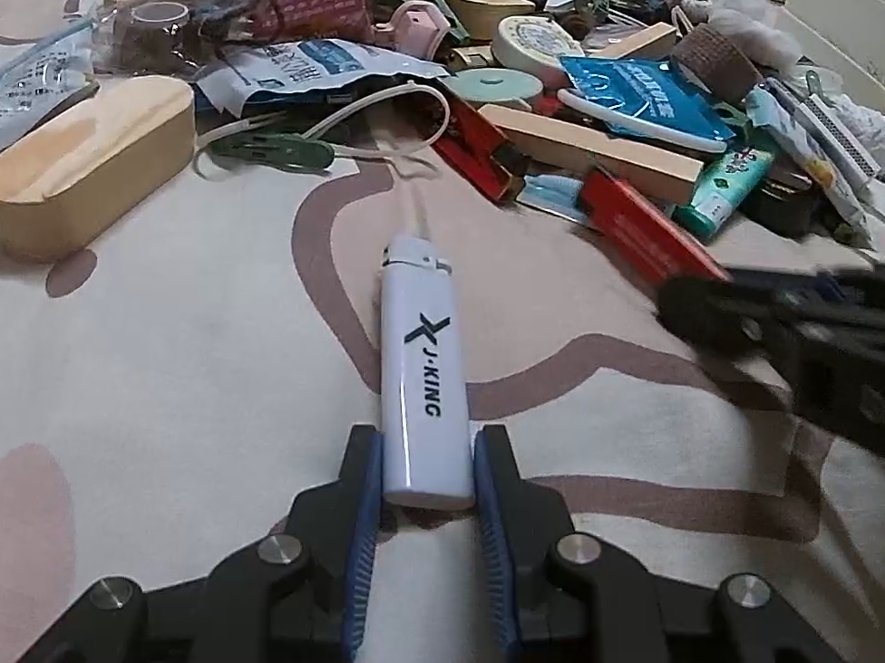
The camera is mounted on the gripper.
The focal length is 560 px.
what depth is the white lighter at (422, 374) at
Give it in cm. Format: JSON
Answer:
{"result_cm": 12.4}
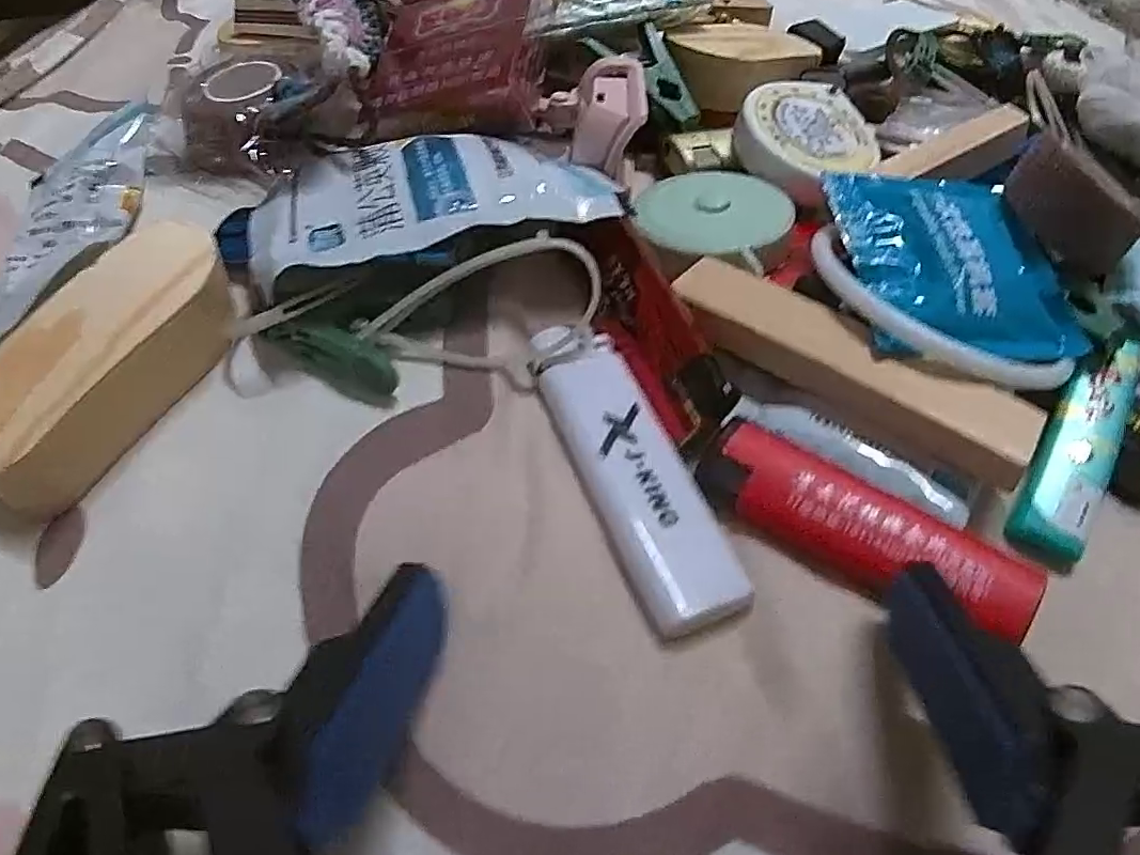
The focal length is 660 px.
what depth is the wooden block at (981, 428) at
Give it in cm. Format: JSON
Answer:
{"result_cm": 12.6}
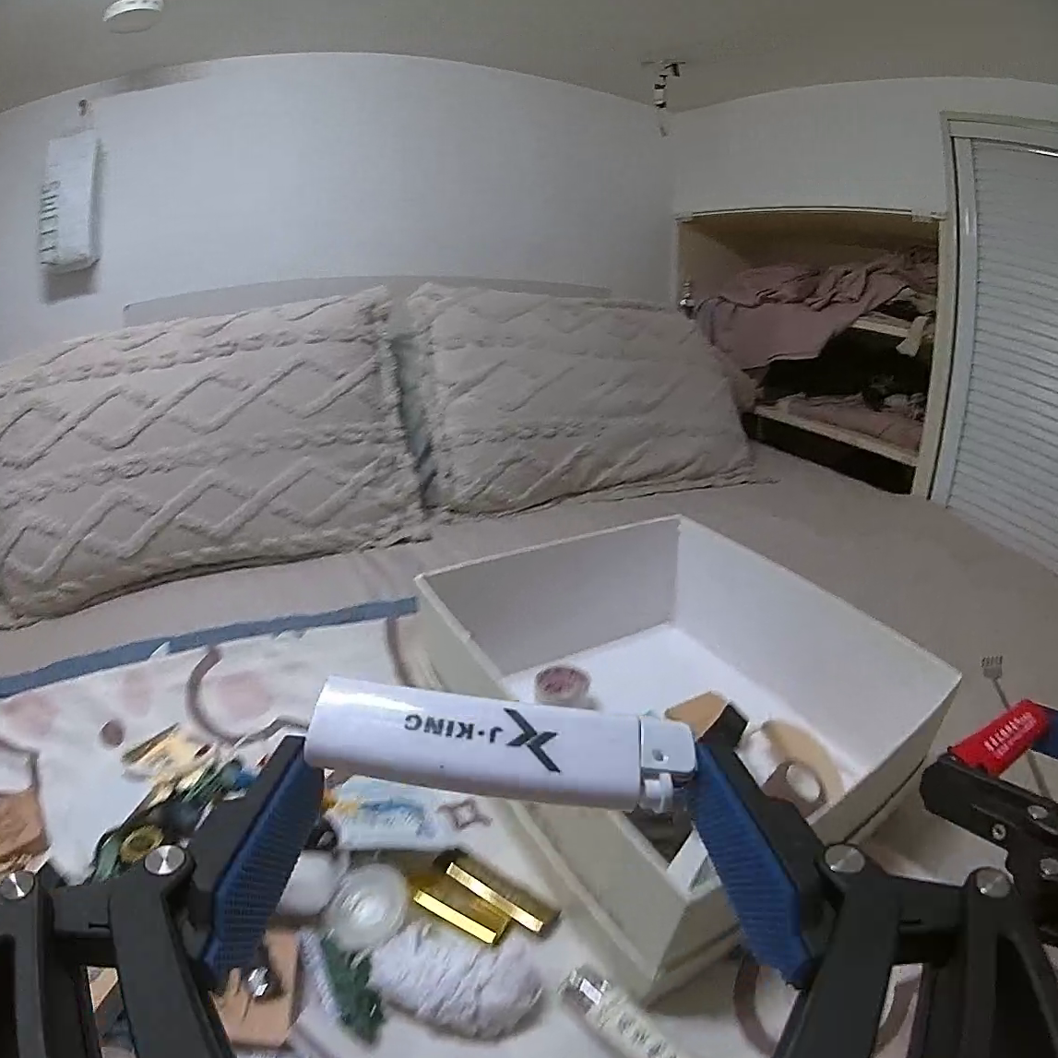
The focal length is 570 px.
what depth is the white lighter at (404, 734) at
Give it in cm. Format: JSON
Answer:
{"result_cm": 10.2}
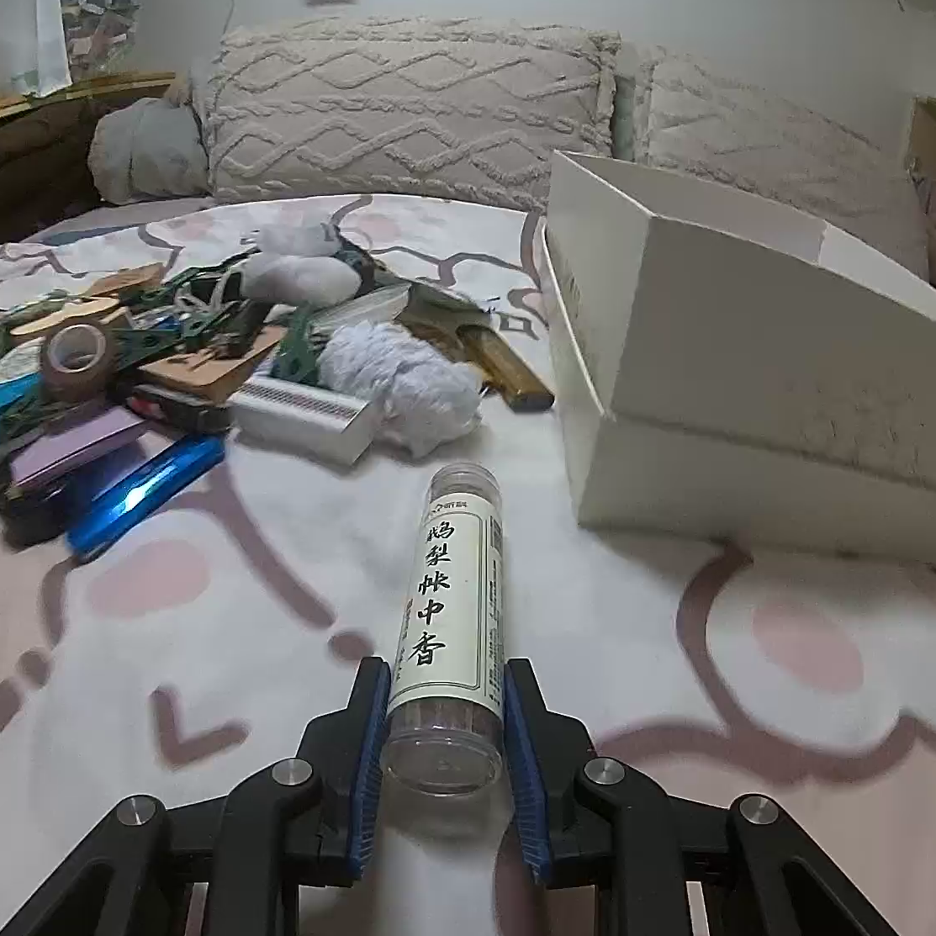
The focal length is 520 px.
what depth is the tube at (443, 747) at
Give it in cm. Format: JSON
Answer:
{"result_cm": 9.4}
